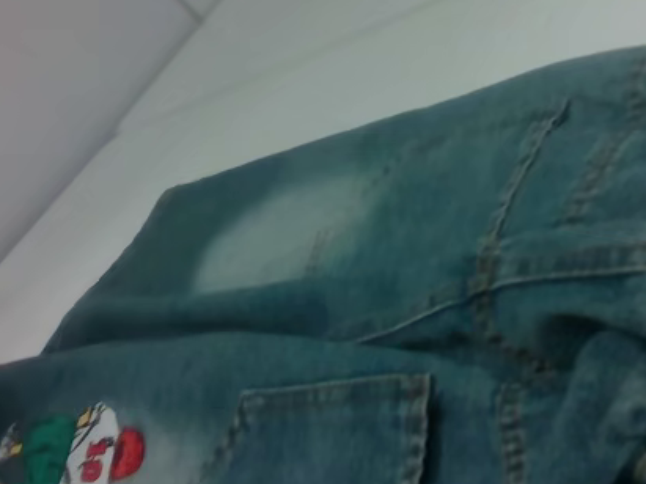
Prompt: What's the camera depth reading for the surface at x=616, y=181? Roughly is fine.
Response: 13 inches

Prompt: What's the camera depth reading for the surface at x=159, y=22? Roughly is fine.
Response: 43 inches

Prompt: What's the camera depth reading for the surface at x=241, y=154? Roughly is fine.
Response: 27 inches

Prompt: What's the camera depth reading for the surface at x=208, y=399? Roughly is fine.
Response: 17 inches

